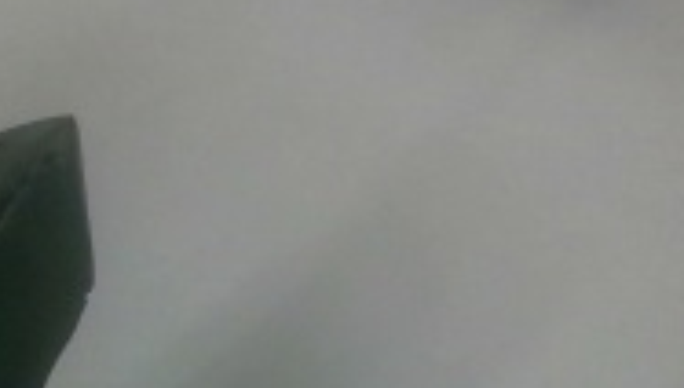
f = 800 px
Find the depth of point (338, 334). Tell me briefly.
That's 15.9 cm.
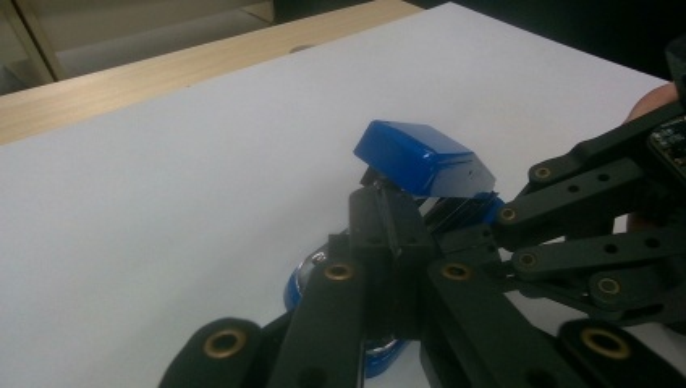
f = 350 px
Find the depth of point (406, 83). Tell me briefly.
That's 32.0 cm.
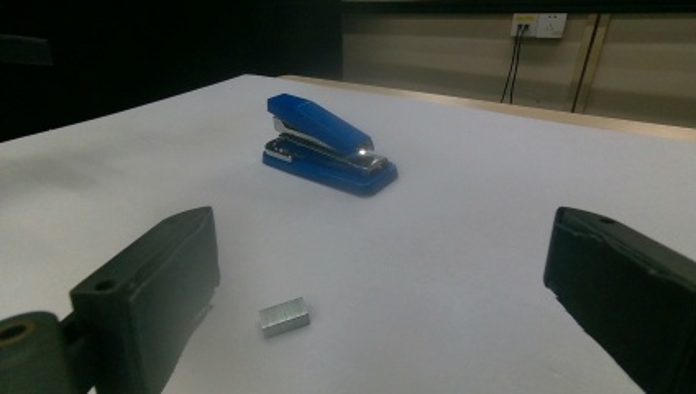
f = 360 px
Find the depth of point (618, 92). Tell me briefly.
That's 125.7 cm.
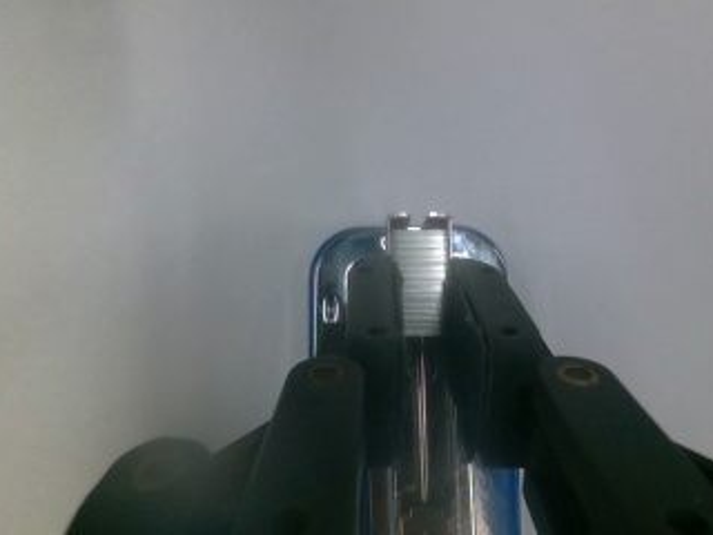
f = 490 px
Find the depth of point (150, 435). Tell me briefly.
That's 14.1 cm.
